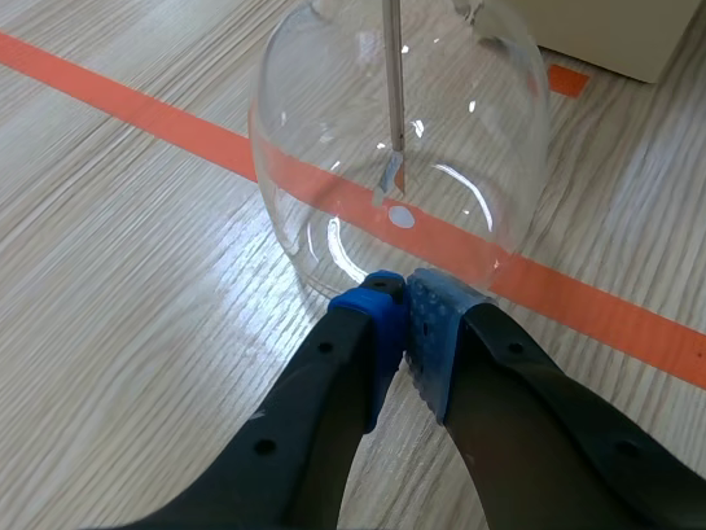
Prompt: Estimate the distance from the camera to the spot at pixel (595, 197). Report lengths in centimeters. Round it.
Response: 21

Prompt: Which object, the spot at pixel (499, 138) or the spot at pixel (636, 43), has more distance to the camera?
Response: spot at pixel (636, 43)

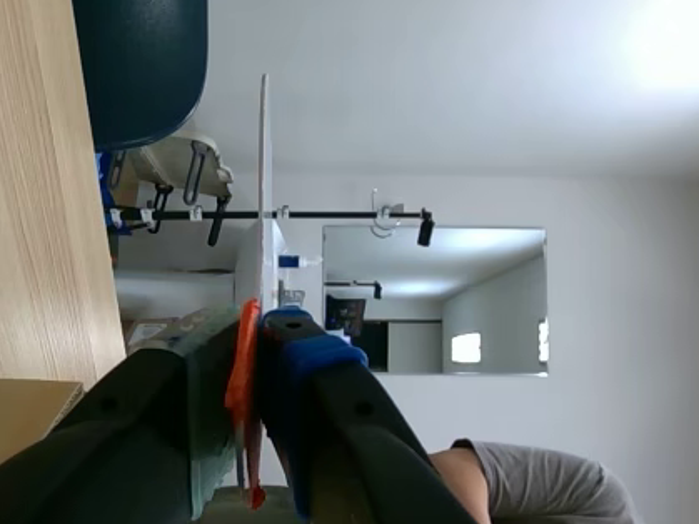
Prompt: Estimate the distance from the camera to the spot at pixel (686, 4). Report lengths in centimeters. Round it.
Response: 149

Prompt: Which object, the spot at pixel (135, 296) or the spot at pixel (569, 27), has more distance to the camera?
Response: spot at pixel (135, 296)

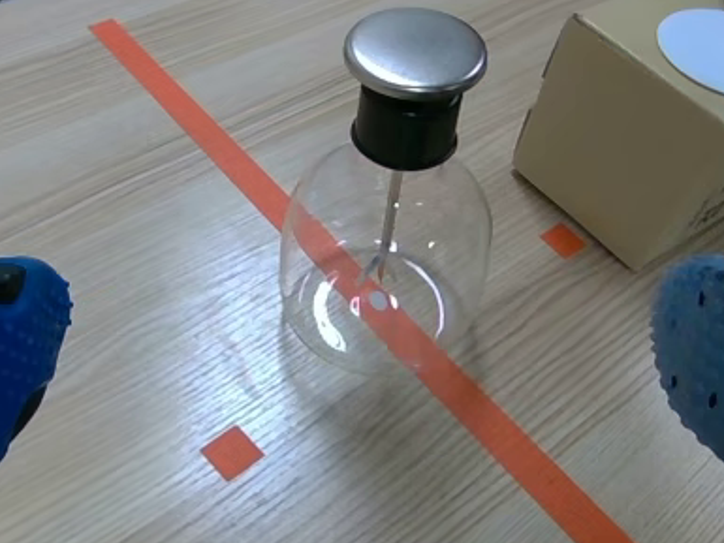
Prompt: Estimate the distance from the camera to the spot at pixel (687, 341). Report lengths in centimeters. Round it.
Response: 10

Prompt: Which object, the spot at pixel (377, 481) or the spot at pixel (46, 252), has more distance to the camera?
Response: spot at pixel (46, 252)

